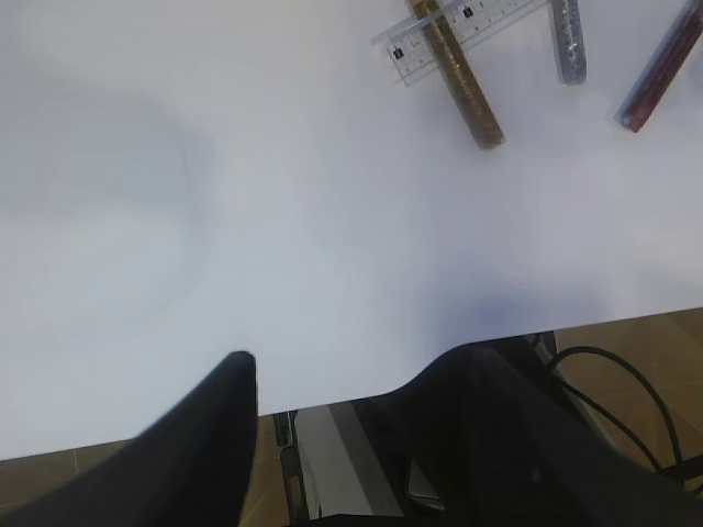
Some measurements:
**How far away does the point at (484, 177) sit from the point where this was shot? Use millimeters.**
350 mm.

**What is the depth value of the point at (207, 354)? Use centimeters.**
32.7 cm.

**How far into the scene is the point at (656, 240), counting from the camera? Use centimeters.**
37.7 cm.

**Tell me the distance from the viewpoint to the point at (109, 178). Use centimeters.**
31.0 cm.

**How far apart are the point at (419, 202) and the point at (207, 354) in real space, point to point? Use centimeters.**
16.1 cm.

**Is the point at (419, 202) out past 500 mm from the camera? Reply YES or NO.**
NO.

